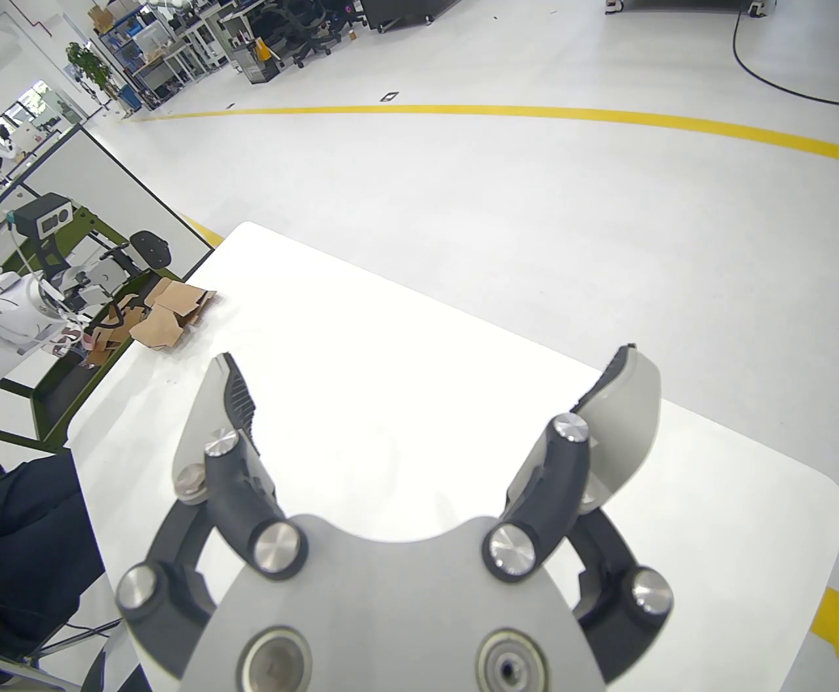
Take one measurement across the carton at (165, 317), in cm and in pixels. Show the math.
True span ≈ 14.0 cm
Edges: (146, 346), (188, 285)
Span in the image = √((188 - 146)² + (346 - 285)²) = 74 px
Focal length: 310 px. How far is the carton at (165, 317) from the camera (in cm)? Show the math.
Depth = focal length × true span / span in the image = 310 × 14.0 / 74 = 58.6 cm
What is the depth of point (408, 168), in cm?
170.0
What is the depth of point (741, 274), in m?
0.875
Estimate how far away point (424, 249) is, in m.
1.370
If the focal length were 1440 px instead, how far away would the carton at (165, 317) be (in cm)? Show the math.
Depth = focal length × true span / span in the image = 1440 × 14.0 / 74 = 272.4 cm
